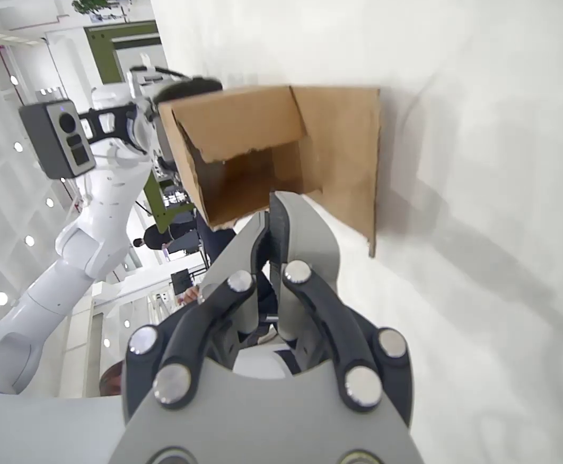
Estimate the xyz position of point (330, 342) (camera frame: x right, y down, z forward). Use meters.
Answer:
(0.012, 0.028, 0.066)

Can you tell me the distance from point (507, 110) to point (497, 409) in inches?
5.00

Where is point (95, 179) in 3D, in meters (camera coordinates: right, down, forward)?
(-0.293, -0.082, 0.377)

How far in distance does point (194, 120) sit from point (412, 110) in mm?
110

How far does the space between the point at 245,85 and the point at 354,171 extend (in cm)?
16.0

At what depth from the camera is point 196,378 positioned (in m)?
0.06

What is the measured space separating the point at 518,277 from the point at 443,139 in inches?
2.09

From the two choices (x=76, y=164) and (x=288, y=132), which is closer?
(x=288, y=132)

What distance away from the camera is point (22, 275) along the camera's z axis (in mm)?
4490

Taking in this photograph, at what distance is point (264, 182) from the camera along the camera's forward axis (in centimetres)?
20.4

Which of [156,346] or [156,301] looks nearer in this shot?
[156,346]

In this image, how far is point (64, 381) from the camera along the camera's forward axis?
4.23m

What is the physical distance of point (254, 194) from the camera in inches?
7.58

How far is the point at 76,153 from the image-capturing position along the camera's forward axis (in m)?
0.21

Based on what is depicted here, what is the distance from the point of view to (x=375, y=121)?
0.10m

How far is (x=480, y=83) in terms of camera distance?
6.8 centimetres

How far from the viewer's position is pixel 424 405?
0.16 metres

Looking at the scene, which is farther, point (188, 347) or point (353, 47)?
point (353, 47)

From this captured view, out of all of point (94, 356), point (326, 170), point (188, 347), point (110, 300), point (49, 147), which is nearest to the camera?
point (188, 347)

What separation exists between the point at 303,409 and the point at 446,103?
0.323 feet

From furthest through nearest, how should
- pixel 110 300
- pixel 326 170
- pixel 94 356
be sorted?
pixel 110 300 > pixel 94 356 > pixel 326 170

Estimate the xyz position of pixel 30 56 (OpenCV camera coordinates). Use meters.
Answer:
(-5.573, -3.842, 4.689)

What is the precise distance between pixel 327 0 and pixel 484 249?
0.12m
